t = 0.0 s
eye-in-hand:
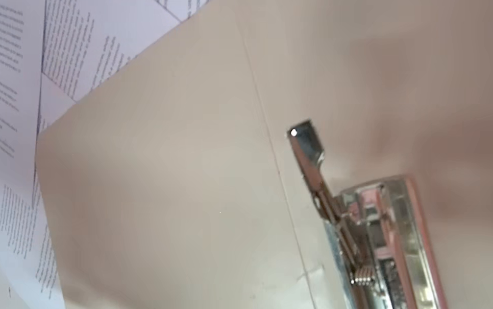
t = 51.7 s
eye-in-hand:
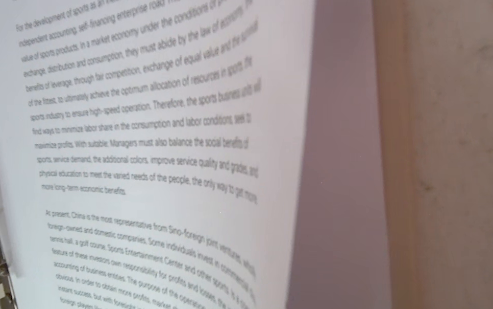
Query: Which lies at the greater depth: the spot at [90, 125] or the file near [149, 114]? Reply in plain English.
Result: Probably the spot at [90, 125].
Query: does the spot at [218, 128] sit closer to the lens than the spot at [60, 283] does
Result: Yes
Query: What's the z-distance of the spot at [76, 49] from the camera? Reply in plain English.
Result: 0.150 m or so.
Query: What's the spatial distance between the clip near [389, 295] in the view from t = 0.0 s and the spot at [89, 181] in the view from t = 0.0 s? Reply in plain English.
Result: 0.222 m
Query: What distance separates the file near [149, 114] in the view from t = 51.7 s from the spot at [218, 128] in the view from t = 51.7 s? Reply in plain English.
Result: Roughly 0.033 m in a straight line.
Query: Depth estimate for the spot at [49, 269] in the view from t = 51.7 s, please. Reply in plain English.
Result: I'd say 0.188 m.
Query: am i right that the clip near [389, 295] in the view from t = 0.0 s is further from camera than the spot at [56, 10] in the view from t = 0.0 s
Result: No
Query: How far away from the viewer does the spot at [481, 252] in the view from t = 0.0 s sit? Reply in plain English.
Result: Looks like 0.125 m.
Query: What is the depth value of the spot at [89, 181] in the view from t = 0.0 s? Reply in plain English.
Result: About 0.265 m from the camera.
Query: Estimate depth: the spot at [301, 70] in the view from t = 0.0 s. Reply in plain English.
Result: 0.164 m or so.
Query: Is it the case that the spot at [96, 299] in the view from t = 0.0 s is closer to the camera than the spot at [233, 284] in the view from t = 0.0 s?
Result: No
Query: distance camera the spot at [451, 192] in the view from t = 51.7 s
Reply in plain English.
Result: Its depth is about 0.083 m.
